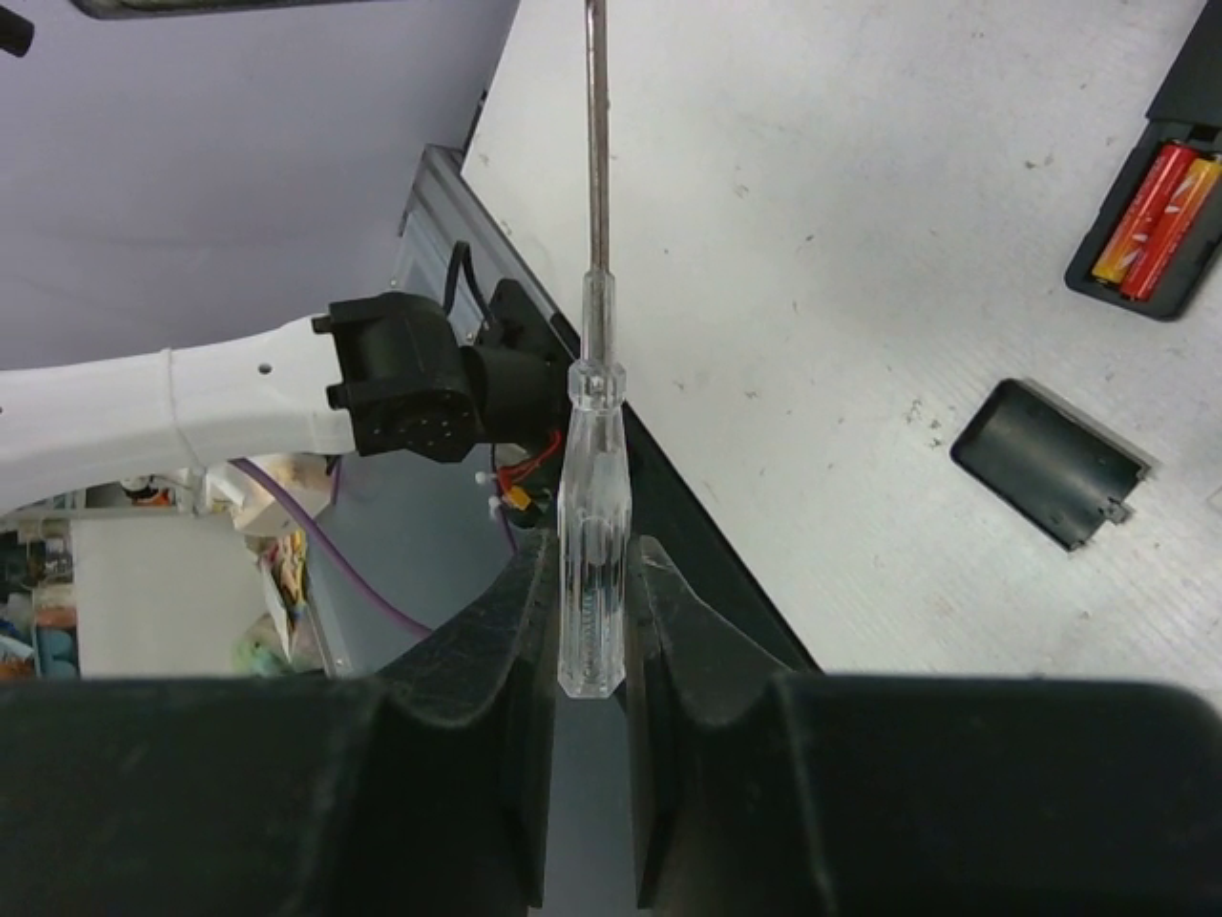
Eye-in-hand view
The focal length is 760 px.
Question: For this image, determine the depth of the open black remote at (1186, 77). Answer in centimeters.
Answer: 22.8 cm

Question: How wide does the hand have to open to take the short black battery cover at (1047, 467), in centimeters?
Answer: 4.0 cm

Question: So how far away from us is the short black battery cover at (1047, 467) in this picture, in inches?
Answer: 10.5 in

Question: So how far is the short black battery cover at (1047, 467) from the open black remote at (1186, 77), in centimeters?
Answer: 12.7 cm

